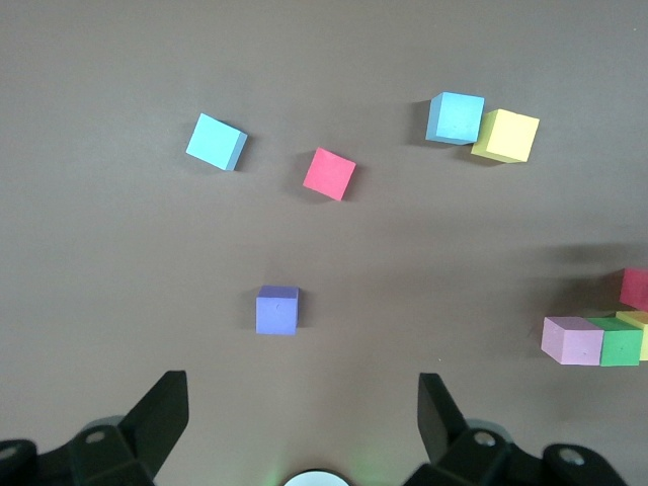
| the spot at pixel (274, 309) depth (from camera) | 0.597 m. |
| the spot at pixel (266, 33) depth value | 0.581 m. |
| viewer distance to the spot at pixel (83, 254) | 0.635 m. |
| distance from camera to the spot at pixel (417, 269) | 0.650 m. |
| depth to the spot at pixel (274, 214) | 0.630 m. |
